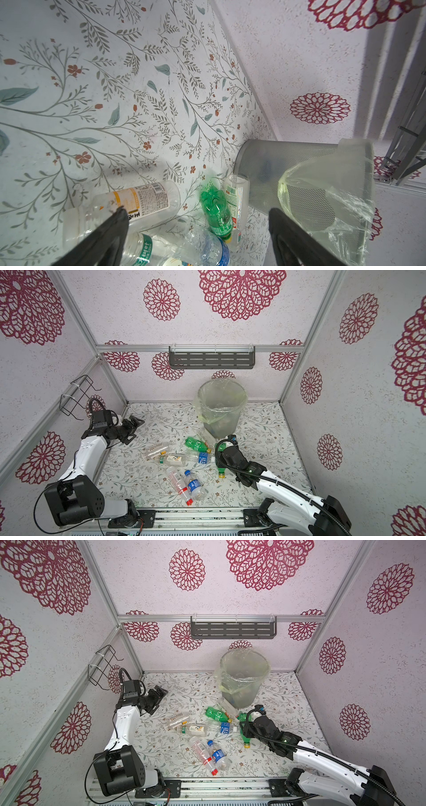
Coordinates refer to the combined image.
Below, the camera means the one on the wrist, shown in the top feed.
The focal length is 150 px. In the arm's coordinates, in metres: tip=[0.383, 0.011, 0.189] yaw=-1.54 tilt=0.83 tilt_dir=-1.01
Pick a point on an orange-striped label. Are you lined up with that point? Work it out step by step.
Orange-striped label: pixel (138, 200)
Spot straight below the gripper: (114, 159)
Gap right in the image ~ 0.016 m
Gap up in the image ~ -0.049 m
Image right, in the arm's axes = (cos(yaw), sin(yaw)) = (cos(-1.54), sin(-1.54)) = (0.031, -1.000)
Image up, in the arm's axes = (-sin(yaw), cos(yaw)) = (1.000, 0.031)
Move = gap right * image right + gap up * image up = 0.016 * (0.031, -1.000) + (-0.049) * (1.000, 0.031) = (-0.049, -0.018) m
Target = tip + move = (0.383, 0.011) + (-0.049, -0.018) = (0.334, -0.007) m
Length of the move = sqrt((-0.049)**2 + (-0.018)**2) = 0.052 m
Lined up (within 0.02 m)? 0.052 >= 0.02, so no
